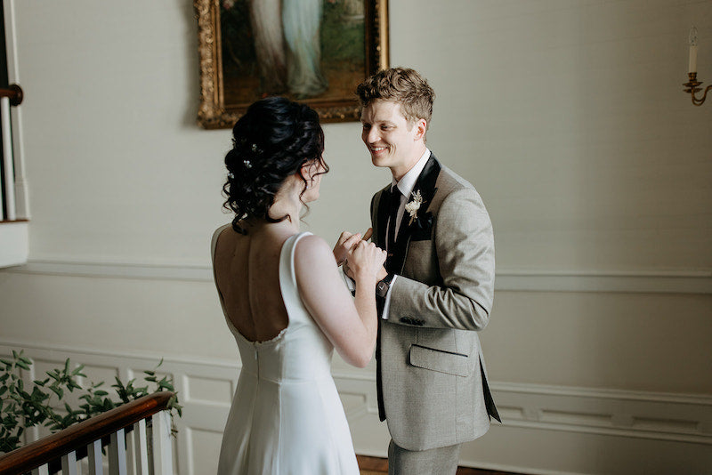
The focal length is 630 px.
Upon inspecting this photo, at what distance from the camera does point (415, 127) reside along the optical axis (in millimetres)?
2039

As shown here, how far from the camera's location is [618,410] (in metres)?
3.17

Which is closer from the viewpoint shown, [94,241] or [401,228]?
[401,228]

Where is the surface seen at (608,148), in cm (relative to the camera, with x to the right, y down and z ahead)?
(125, -44, 311)

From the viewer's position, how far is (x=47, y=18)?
4352mm

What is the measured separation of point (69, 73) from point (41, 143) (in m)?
0.56

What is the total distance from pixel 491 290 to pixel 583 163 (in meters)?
1.52

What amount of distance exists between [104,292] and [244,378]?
2.96 meters

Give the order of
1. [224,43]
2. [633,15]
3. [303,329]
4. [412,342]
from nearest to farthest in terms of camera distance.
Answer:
[303,329]
[412,342]
[633,15]
[224,43]

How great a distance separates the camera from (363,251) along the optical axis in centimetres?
175

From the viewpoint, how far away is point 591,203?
10.4ft

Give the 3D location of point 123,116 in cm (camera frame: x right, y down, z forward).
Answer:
(-156, -82, 420)

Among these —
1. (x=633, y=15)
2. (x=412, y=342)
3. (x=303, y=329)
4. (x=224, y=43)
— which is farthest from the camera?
(x=224, y=43)

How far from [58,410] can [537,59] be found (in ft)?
13.2

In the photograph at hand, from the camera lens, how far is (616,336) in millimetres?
3172

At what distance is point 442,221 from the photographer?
1924 millimetres

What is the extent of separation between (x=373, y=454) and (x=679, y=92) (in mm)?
2516

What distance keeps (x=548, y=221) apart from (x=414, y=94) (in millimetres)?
1527

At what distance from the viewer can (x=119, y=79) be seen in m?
4.18

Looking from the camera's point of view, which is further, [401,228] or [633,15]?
[633,15]

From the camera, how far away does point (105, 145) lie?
427cm

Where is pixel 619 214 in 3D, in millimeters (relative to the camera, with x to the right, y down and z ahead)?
(1314, -113, 3117)
